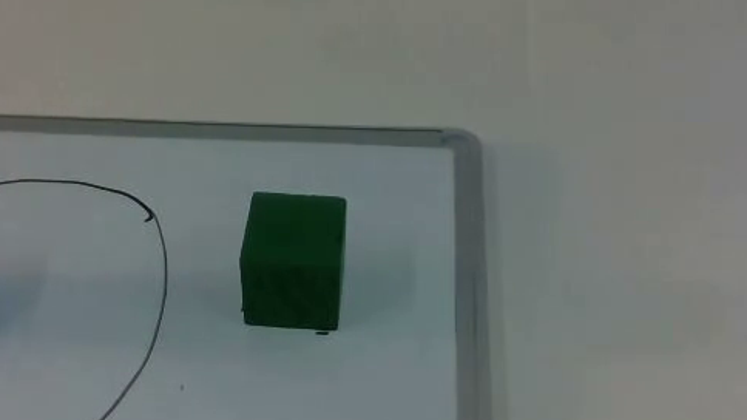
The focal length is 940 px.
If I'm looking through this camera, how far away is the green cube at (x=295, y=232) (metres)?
I'd estimate 0.461 m.
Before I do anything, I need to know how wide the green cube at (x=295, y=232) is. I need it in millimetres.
roughly 48 mm
